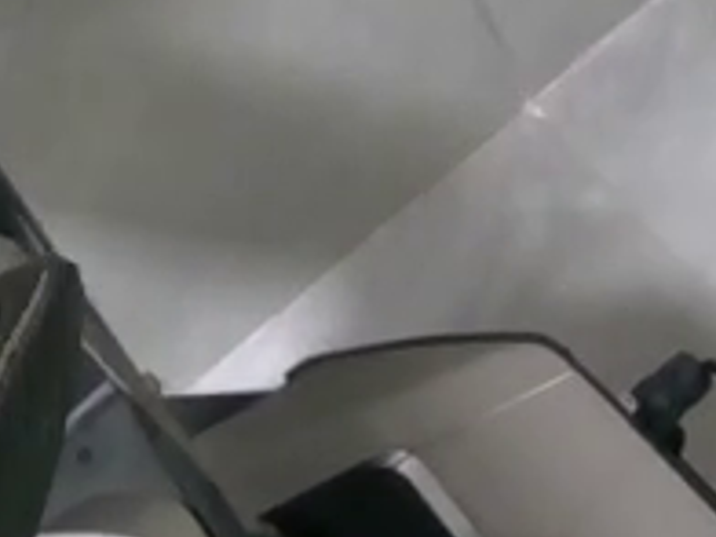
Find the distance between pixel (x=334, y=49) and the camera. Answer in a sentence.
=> From the viewpoint of this photo, pixel (x=334, y=49) is 35.0 inches away.
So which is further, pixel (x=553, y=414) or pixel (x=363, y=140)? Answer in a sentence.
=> Of pixel (x=553, y=414) and pixel (x=363, y=140), the one farther from the camera is pixel (x=363, y=140).
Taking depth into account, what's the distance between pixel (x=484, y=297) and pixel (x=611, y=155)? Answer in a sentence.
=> Measured in 3D, the distance from pixel (x=484, y=297) to pixel (x=611, y=155) is 5.8 inches.
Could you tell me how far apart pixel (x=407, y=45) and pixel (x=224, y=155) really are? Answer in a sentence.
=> Going straight from pixel (x=407, y=45) to pixel (x=224, y=155) covers 6.3 inches.
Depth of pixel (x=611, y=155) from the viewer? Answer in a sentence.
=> The estimated depth of pixel (x=611, y=155) from the camera is 35.2 inches.
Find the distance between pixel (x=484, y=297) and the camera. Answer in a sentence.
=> Measured from the camera, pixel (x=484, y=297) is 36.3 inches away.
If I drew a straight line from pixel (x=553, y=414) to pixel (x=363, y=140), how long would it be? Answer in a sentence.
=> The vector from pixel (x=553, y=414) to pixel (x=363, y=140) has a length of 16.2 inches.
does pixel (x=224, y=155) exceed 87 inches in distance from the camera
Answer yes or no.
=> No.
